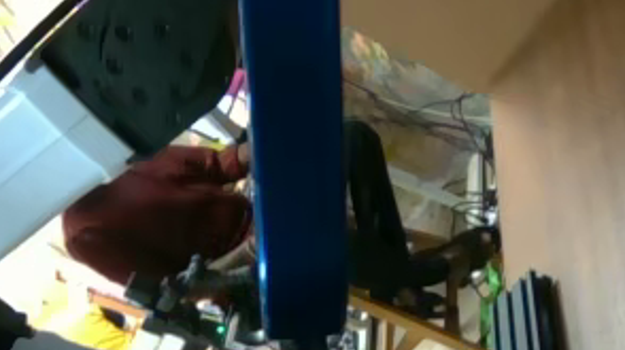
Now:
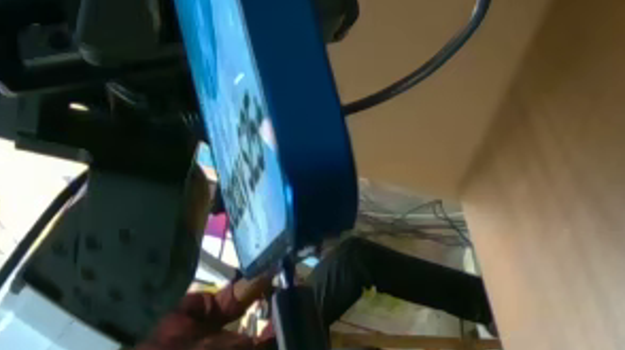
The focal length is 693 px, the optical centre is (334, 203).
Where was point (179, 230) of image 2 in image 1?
[219, 36]
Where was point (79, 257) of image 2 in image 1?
[105, 46]
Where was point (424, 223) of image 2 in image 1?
[438, 121]
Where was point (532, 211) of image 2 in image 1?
[564, 116]
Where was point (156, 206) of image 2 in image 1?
[197, 4]
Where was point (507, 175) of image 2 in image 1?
[545, 75]
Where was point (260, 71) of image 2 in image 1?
moved
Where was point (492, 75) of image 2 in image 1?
out of view
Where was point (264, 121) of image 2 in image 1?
moved
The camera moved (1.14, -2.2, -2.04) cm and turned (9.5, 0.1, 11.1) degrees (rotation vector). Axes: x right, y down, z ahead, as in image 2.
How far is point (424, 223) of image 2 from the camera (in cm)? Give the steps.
Same point in image 1: (438, 121)
Lens distortion: small
With the camera's turn undone = (438, 121) rotated by (-9.5, -0.1, -11.1) degrees = (429, 217)
Shift in y = 217 − 223 = -6 px, too small to triangulate
Estimated depth ≈ 245.0 cm
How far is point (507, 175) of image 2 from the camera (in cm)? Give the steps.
Same point in image 1: (545, 75)
Lens distortion: small
With the camera's turn undone = (545, 75) rotated by (-9.5, -0.1, -11.1) degrees = (522, 154)
Shift in y = 154 − 175 = -21 px
Pixels from centre = 154 − 203 = -49 px
Depth = (focal length × move down − pixels from centre × move ahead) / shift = (693 × (-2.2) − (-49) × (-2.04)) / (-21) = (-1524.6 − 99.96) / (-21) = -1624.56 / (-21) = 77.4 cm
